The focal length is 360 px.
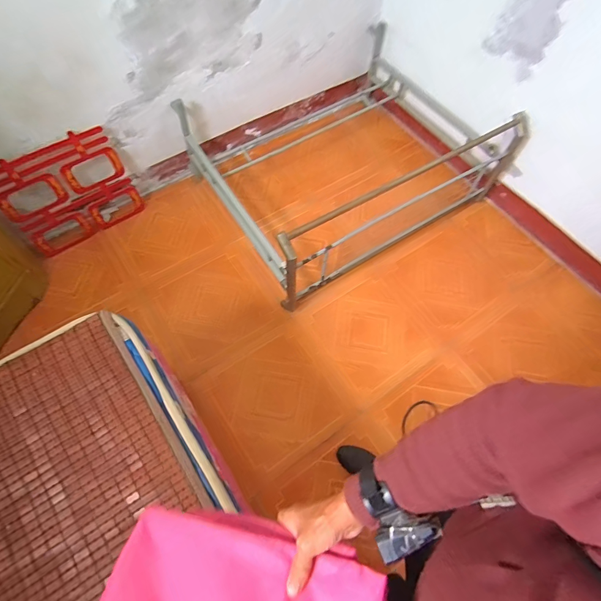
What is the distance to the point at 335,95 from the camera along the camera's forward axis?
2.16 meters

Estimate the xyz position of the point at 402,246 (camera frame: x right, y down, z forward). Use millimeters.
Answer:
(496, -264, 1754)

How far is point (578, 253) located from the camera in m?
1.64

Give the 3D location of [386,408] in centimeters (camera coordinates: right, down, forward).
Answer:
(33.8, 42.4, 141.5)

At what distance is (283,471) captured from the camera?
52.07 inches

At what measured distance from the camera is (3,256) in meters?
1.36

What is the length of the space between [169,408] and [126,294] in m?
0.97

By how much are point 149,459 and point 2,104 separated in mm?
1304

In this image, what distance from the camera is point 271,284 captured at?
1632 millimetres

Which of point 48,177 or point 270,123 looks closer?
point 48,177

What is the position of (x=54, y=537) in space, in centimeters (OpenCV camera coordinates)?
(-46.3, 44.6, 67.7)

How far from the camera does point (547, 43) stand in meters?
1.33

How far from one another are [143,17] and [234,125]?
585 mm

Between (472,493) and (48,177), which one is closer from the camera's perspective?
(472,493)

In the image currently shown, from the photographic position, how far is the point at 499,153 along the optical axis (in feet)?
5.34

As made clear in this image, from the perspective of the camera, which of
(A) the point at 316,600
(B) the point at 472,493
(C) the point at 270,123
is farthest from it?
(C) the point at 270,123

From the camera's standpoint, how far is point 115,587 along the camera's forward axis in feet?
1.49

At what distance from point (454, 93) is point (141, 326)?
183.6cm

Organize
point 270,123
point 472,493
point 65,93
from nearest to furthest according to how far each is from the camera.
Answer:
point 472,493 → point 65,93 → point 270,123

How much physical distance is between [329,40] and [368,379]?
5.364 feet

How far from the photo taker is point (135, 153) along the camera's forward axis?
160.3cm

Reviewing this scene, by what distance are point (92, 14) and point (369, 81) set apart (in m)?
1.40

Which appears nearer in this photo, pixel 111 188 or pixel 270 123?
pixel 111 188
